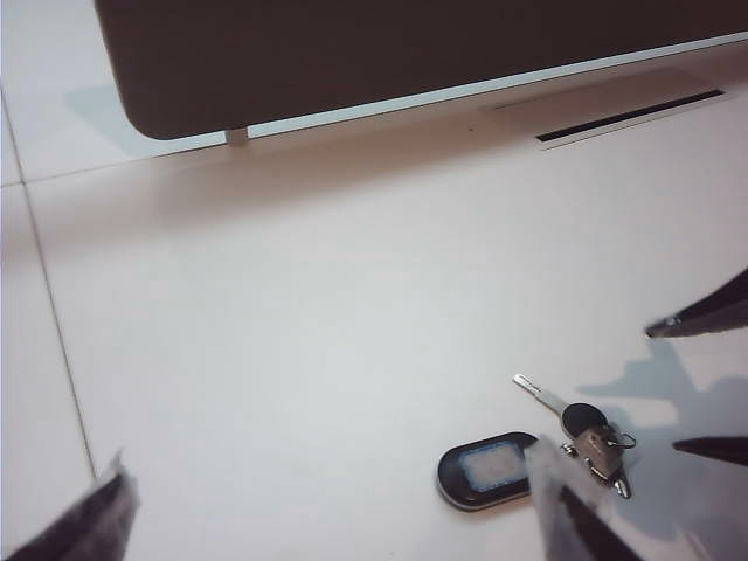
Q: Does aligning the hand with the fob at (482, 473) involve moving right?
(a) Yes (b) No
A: a
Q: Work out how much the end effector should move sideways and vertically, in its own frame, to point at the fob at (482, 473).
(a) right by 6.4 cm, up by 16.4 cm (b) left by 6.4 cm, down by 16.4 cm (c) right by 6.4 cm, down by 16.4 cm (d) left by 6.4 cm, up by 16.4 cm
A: c
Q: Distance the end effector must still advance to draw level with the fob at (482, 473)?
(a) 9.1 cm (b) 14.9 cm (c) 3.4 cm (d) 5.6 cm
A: b
